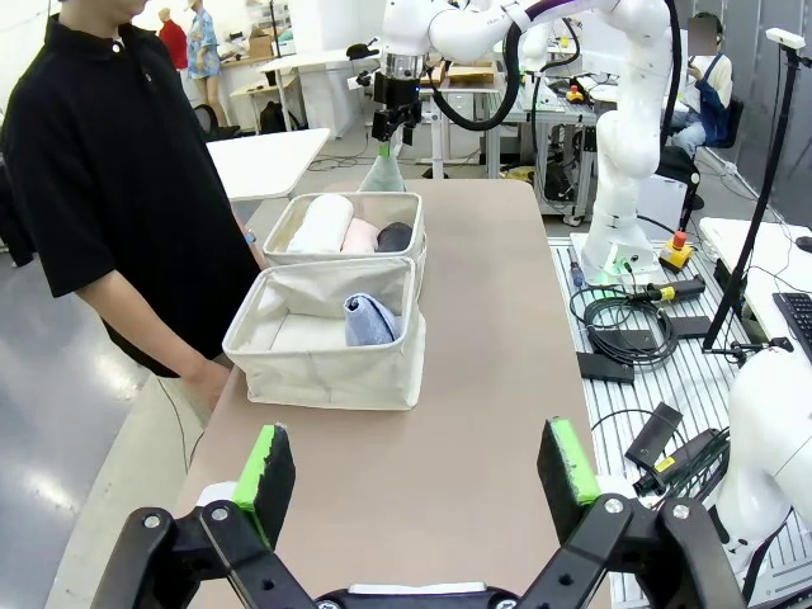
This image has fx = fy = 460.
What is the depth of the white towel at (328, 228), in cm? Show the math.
Real size: about 8.7 cm
Endpoints: (303, 219), (345, 234)
Size in the image = sqrt((345 - 303)^2 + (234 - 219)^2) = 45 px
Depth = focal length * real size / size in the image = 460 * 8.7 / 45 = 88.9 cm
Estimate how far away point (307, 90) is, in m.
4.041
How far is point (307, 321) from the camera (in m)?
0.842
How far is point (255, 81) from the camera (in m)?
4.153
